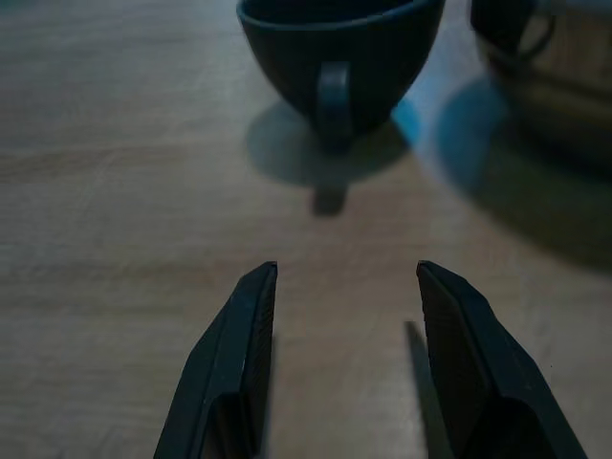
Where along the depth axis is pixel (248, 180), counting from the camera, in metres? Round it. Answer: 0.19 m
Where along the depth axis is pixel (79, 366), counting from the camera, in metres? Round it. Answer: 0.13 m
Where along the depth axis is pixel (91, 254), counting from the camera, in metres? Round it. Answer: 0.17 m
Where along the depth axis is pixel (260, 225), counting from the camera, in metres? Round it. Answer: 0.17 m
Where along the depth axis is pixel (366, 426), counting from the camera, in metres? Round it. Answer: 0.11 m
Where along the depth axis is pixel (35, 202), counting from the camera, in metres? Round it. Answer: 0.20 m
